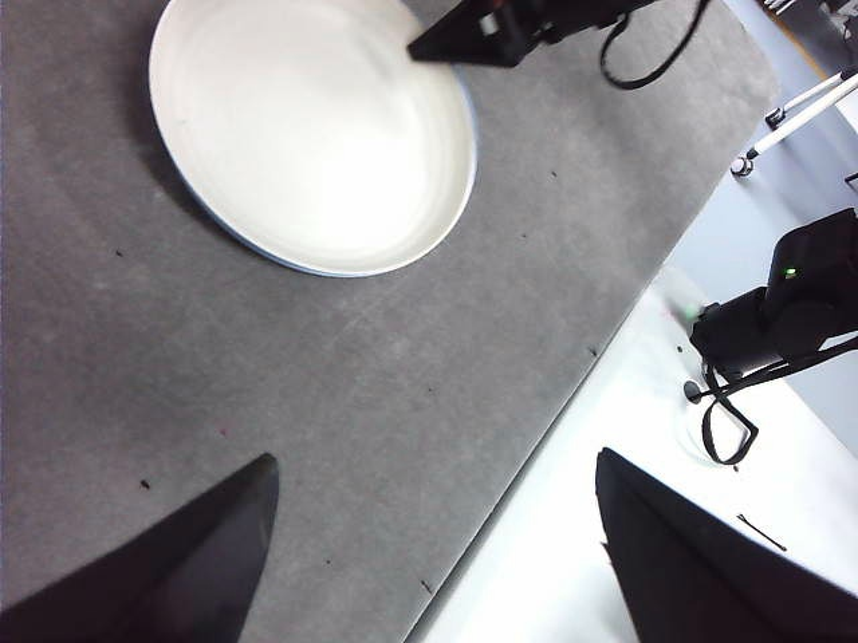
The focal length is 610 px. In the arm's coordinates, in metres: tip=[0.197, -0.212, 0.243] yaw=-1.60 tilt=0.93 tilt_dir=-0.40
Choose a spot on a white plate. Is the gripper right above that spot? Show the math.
White plate: pixel (326, 146)
Spot straight below the gripper: (249, 573)
Offset right in the picture ≈ 0.010 m
Offset up in the picture ≈ 0.267 m
Picture right, in the arm's axes = (cos(yaw), sin(yaw)) = (cos(-1.60), sin(-1.60)) = (-0.029, -1.000)
Picture up, in the arm's axes = (-sin(yaw), cos(yaw)) = (1.000, -0.029)
Move = offset right × picture right + offset up × picture up = 0.010 × (-0.029, -1.000) + 0.267 × (1.000, -0.029) = (0.267, -0.018) m
Goal = tip + move = (0.197, -0.212) + (0.267, -0.018) = (0.464, -0.230) m
Distance to move = √(0.267² + (-0.018)²) = 0.268 m
Lined up (within 0.02 m)? 0.268 ≥ 0.02, so no
